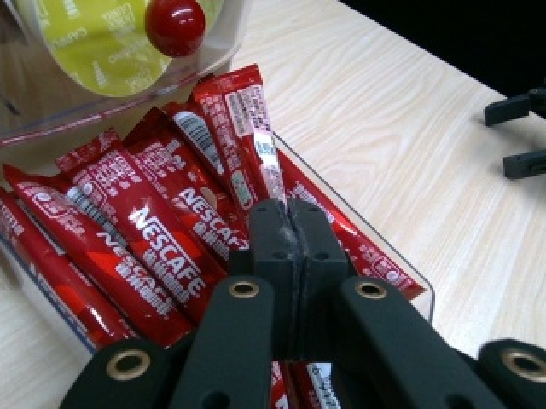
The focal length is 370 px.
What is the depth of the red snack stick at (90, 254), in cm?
13.2
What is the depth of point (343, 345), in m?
0.070
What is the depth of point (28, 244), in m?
0.130
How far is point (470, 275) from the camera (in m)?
0.259
